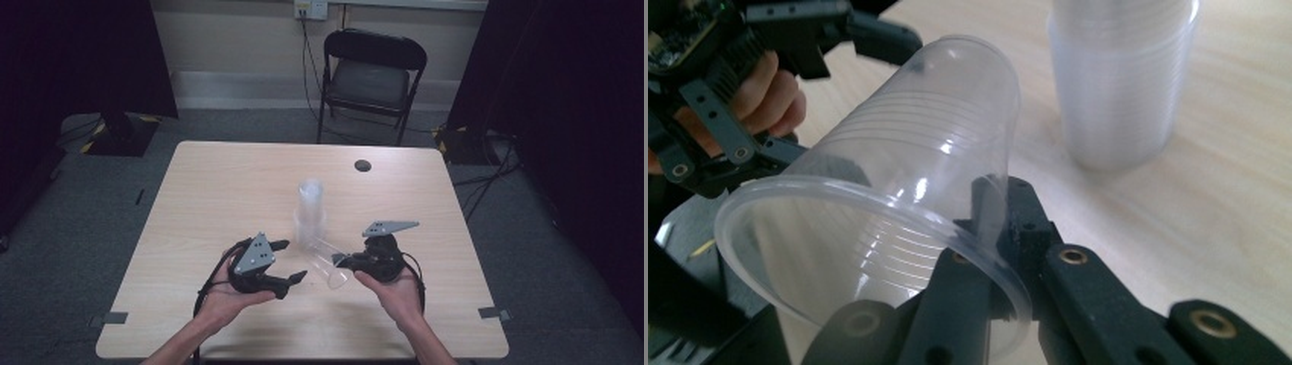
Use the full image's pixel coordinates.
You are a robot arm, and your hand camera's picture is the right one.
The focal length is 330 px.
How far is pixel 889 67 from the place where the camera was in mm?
391

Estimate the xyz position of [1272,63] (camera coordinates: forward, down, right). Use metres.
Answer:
(0.227, -0.082, 0.210)

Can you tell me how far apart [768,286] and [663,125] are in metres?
0.09

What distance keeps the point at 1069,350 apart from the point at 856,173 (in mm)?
58

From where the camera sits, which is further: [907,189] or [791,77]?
[791,77]

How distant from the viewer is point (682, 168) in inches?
5.25

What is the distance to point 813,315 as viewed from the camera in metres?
0.12

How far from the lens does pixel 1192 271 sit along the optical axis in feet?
0.57

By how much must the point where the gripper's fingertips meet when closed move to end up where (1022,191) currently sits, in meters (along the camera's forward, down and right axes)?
(-0.011, -0.004, 0.007)

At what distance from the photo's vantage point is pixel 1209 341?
0.162 feet

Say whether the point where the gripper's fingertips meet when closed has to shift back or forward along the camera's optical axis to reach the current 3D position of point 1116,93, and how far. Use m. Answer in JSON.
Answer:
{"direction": "forward", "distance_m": 0.059}

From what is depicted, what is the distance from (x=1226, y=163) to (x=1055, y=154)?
10.3cm

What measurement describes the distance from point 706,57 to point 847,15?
0.07 metres

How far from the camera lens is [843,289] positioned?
136mm

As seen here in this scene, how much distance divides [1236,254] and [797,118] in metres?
0.27

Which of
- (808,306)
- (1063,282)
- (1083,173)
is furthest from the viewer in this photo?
(1083,173)

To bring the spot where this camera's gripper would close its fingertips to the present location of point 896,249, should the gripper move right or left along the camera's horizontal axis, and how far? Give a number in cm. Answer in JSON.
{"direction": "left", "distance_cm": 4.3}

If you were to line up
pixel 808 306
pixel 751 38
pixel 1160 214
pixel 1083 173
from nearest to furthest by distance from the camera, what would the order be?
1. pixel 808 306
2. pixel 751 38
3. pixel 1160 214
4. pixel 1083 173

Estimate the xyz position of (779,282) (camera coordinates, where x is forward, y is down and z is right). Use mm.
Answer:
(107, 33, -62)

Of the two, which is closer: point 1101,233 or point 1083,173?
point 1101,233

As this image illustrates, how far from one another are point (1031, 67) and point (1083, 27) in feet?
0.52

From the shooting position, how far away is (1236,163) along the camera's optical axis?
197mm

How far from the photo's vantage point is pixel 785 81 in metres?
0.19

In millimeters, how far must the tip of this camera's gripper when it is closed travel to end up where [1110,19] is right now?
98

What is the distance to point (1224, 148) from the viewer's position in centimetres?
20.5

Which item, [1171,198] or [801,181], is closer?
[801,181]

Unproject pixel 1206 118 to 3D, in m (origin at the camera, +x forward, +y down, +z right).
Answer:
(0.220, -0.042, 0.159)
